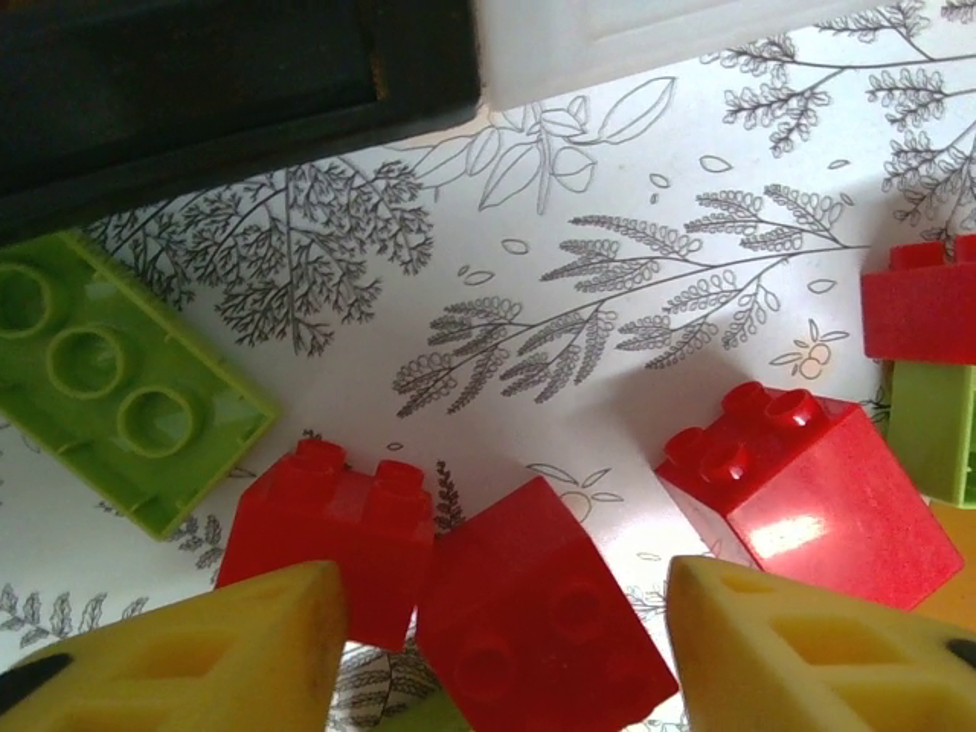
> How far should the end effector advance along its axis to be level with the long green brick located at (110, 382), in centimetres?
2.7 centimetres
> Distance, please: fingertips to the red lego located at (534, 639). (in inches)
0.4 inches
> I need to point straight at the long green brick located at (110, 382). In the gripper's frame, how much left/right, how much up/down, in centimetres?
left 7.2 centimetres, then up 2.2 centimetres
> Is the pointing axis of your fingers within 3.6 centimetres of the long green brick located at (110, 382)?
no
